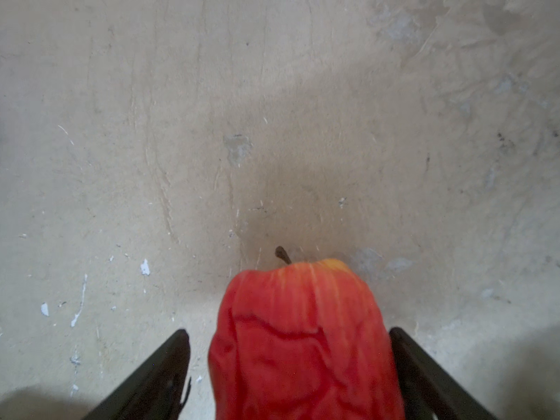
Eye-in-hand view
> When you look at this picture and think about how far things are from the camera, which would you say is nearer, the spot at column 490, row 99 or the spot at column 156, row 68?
spot at column 490, row 99
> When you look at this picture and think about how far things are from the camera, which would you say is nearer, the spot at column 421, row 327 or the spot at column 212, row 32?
spot at column 421, row 327
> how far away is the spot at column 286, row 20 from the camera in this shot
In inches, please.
5.5
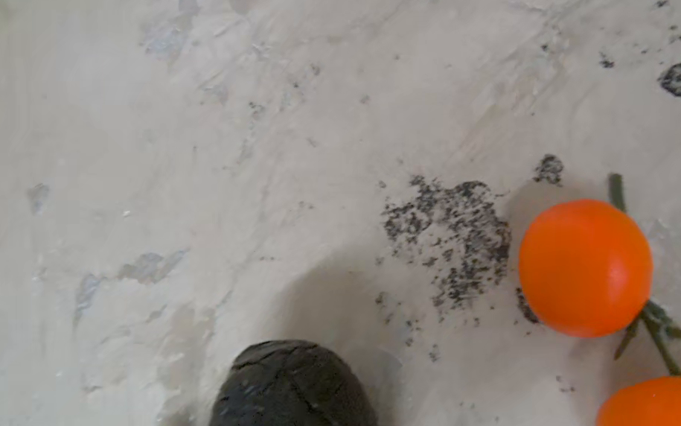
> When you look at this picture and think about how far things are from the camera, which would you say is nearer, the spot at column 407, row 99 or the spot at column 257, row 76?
spot at column 407, row 99
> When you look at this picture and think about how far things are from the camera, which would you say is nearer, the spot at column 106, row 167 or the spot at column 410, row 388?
spot at column 410, row 388
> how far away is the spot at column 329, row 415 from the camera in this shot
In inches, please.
6.2
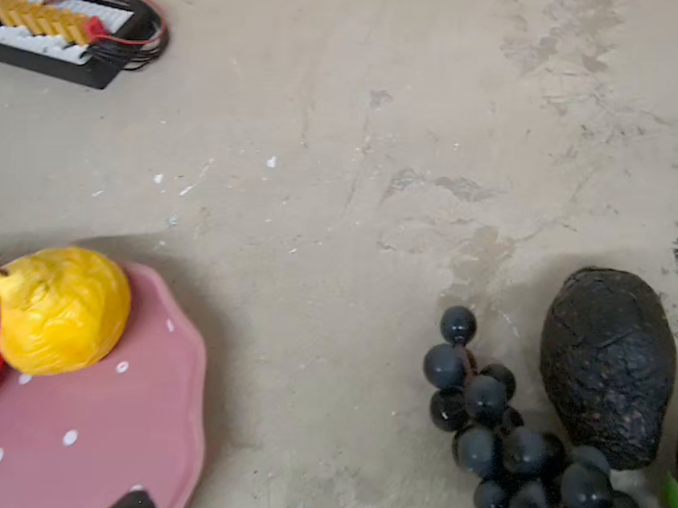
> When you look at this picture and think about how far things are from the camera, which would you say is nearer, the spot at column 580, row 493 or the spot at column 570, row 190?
spot at column 580, row 493
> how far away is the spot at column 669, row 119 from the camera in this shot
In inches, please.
12.8
